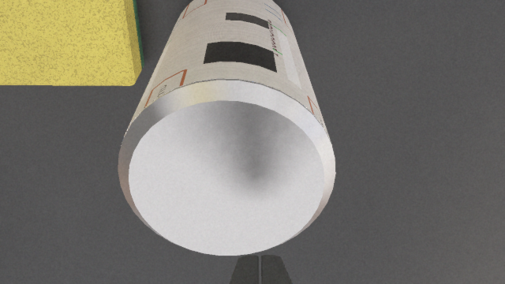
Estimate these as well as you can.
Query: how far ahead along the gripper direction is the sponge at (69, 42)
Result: 112 millimeters
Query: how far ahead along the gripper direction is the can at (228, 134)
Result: 17 millimeters
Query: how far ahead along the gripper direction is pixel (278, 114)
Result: 17 millimeters
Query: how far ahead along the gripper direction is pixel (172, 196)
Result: 16 millimeters
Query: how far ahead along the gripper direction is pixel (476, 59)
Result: 141 millimeters
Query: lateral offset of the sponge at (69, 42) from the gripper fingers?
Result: Left by 88 millimeters
